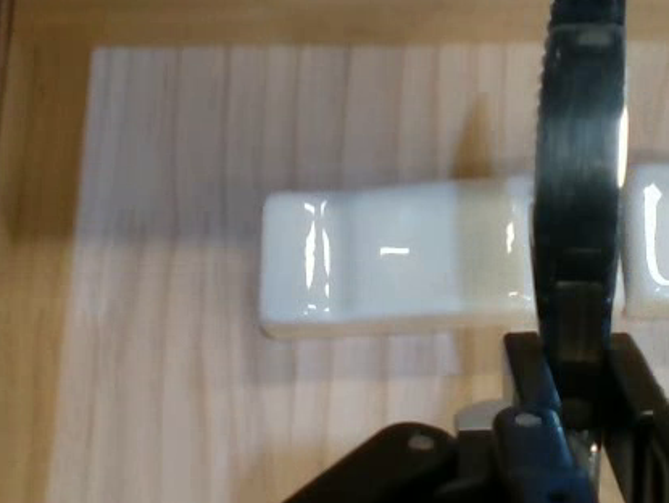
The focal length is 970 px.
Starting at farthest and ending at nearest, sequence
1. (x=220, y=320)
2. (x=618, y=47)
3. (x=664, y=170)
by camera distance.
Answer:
(x=220, y=320) > (x=664, y=170) > (x=618, y=47)

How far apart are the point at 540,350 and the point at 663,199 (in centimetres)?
12.1

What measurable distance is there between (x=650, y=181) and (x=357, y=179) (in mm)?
91

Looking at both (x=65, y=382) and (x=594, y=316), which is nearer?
(x=594, y=316)

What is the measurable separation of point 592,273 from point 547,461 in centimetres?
4.5

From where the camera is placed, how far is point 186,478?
0.30m

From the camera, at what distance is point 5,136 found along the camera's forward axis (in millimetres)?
229

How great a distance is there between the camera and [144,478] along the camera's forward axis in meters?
0.30

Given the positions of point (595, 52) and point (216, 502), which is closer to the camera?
point (595, 52)

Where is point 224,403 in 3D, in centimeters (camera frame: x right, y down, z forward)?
(-3.3, 4.6, 30.0)

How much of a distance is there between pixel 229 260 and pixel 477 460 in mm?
181

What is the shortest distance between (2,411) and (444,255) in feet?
0.47

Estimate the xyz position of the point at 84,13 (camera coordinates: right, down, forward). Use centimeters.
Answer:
(-7.6, -7.3, 30.4)

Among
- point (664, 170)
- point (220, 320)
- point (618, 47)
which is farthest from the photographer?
point (220, 320)

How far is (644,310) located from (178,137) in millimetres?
156

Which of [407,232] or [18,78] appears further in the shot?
[18,78]

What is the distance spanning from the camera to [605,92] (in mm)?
145

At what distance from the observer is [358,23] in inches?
11.84

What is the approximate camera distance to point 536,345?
0.17 m

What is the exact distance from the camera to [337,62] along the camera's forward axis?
12.54 inches

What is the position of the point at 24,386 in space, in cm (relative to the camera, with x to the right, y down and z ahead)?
(-9.5, 4.1, 31.0)

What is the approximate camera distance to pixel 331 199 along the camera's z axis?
11.45 inches

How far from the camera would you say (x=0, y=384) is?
311 millimetres
